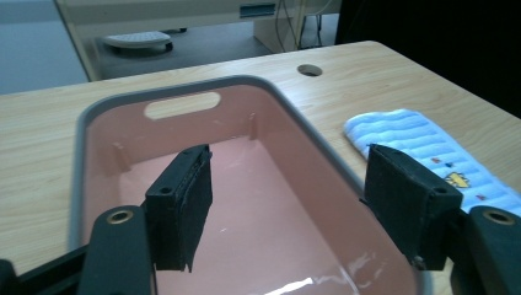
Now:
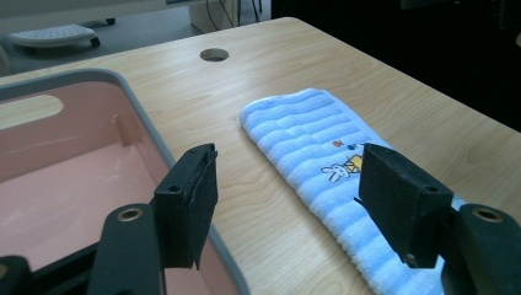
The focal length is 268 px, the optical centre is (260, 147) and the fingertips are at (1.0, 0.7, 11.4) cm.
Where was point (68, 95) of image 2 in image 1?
[226, 93]
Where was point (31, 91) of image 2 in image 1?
[205, 88]
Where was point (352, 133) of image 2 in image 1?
[448, 152]
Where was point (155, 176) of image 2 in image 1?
[285, 167]
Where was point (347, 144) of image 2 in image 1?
[444, 162]
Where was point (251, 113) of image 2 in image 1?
[357, 125]
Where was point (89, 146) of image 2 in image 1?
[220, 137]
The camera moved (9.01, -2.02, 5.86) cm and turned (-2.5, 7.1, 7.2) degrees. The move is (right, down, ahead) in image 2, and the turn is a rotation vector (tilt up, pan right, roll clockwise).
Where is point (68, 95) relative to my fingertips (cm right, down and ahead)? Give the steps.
In image 1: (226, 93)
Lens distortion: small
Without the rotation = (226, 93) rotated by (2.5, -7.1, -7.2) degrees = (184, 86)
Shift in x = 184 − 68 = 116 px
Pixels from centre = 184 − 260 = -76 px
Depth = (focal length × move right − pixels from centre × move ahead) ÷ shift = (268 × 9.01 − (-76) × 5.86) ÷ 116 = (2414.68 − (-445.36)) ÷ 116 = 2860.04 ÷ 116 = 24.7 cm
Right of the camera ≈ -18.0 cm
Down from the camera ≈ -4.9 cm
From the fingertips = (right, down, depth) − fingertips = (-18.0, -4.9, 24.7) − (1.0, 0.7, 11.4) = (-19.0, -5.6, 13.3) cm
Would closing now pinch that exact spot? no
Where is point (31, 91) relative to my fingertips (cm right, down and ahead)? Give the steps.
In image 1: (205, 88)
Lens distortion: small
Without the rotation = (205, 88) rotated by (2.5, -7.1, -7.2) degrees = (160, 83)
Shift in x = 160 − 31 = 129 px
Pixels from centre = 160 − 260 = -100 px
Depth = (focal length × move right − pixels from centre × move ahead) ÷ shift = (268 × 9.01 − (-100) × 5.86) ÷ 129 = (2414.68 − (-586)) ÷ 129 = 3000.68 ÷ 129 = 23.3 cm
Right of the camera ≈ -20.2 cm
Down from the camera ≈ -4.9 cm
From the fingertips = (right, down, depth) − fingertips = (-20.2, -4.9, 23.3) − (1.0, 0.7, 11.4) = (-21.2, -5.6, 11.9) cm
Would closing now pinch that exact spot? no
